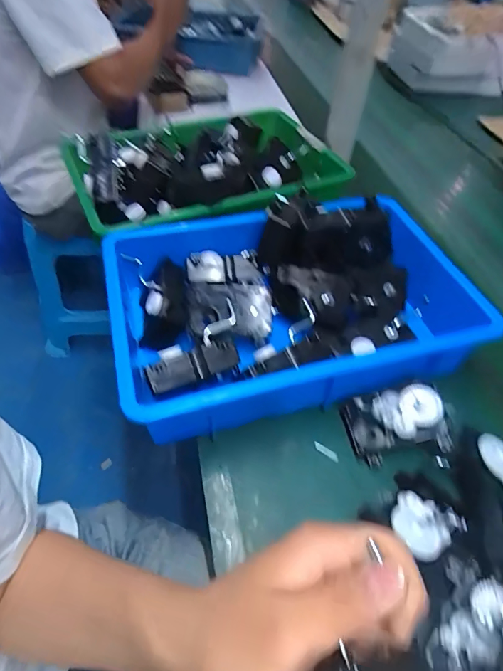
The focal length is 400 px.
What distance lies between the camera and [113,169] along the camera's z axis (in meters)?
0.587

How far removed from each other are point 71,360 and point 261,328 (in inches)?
44.78

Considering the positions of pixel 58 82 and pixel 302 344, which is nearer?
pixel 302 344

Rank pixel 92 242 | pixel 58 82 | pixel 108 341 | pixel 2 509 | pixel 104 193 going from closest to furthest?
1. pixel 2 509
2. pixel 104 193
3. pixel 58 82
4. pixel 92 242
5. pixel 108 341

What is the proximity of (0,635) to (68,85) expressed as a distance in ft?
2.962

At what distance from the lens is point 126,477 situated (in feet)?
3.862

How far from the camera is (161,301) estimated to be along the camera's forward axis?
482 millimetres

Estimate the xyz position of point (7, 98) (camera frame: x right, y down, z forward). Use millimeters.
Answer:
(-518, -503, 850)

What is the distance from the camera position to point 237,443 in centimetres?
43.8

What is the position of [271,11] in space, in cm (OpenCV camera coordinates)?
(11.3, -183.7, 226.9)

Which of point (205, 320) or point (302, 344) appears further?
point (205, 320)

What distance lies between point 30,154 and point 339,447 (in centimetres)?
94.5

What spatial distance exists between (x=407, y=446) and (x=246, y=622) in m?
0.288

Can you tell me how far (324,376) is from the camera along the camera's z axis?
394 mm

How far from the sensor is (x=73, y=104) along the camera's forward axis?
0.831 metres

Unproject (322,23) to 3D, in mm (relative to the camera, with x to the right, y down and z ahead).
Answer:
(357, -1564, 2012)

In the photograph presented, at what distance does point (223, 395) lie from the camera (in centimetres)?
36.8

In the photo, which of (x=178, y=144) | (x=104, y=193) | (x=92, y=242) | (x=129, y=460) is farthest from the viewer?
(x=129, y=460)

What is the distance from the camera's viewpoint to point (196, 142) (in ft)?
2.228

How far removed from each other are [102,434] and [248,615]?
1213 millimetres

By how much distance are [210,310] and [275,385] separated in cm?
15.9

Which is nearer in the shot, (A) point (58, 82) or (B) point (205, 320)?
(B) point (205, 320)

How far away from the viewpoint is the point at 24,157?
92.9 centimetres
